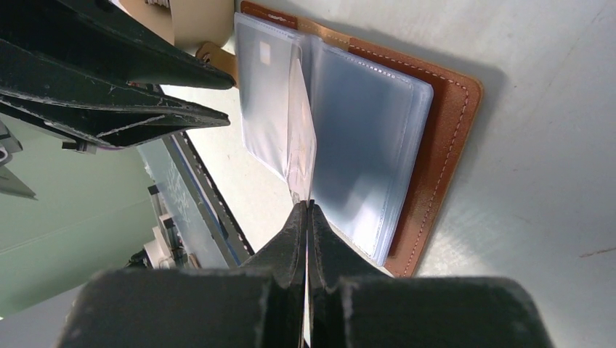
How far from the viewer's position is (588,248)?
0.292 ft

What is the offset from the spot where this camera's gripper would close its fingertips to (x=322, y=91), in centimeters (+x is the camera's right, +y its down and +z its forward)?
(0.7, -5.6, 0.1)

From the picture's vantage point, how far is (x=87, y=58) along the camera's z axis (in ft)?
0.594

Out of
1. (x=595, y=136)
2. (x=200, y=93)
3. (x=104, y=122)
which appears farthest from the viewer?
(x=200, y=93)

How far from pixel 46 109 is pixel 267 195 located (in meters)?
0.157

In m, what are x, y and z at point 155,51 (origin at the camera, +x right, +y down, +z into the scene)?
(-0.089, -0.070, 0.177)

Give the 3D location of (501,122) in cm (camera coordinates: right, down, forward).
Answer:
(5.9, -1.6, 9.6)

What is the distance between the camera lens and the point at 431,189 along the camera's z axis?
4.89 inches

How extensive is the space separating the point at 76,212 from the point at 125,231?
334mm

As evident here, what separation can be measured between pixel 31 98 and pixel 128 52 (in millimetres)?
57

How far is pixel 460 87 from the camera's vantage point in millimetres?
100

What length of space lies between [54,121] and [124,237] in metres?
1.990

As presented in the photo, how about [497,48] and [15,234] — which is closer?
[497,48]

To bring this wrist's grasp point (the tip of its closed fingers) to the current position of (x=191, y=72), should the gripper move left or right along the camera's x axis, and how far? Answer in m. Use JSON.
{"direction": "left", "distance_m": 0.073}

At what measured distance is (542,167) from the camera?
9.1 centimetres

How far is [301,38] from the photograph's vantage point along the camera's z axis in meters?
0.148

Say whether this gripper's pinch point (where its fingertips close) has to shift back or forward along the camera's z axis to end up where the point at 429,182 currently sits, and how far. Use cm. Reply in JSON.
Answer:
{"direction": "back", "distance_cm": 2.6}

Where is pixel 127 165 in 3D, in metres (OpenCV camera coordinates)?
(-0.893, -0.042, 1.516)

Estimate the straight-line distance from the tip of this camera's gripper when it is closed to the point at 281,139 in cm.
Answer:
5.5

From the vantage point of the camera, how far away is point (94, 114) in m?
0.184

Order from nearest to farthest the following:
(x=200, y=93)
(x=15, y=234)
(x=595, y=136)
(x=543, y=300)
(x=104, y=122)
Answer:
(x=595, y=136) < (x=543, y=300) < (x=104, y=122) < (x=200, y=93) < (x=15, y=234)

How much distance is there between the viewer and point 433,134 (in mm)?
115

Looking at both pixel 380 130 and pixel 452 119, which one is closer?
pixel 452 119

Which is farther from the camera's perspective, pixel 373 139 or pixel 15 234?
pixel 15 234

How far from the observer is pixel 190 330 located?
29mm

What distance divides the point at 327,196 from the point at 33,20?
0.556ft

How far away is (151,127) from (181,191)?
41.4 centimetres
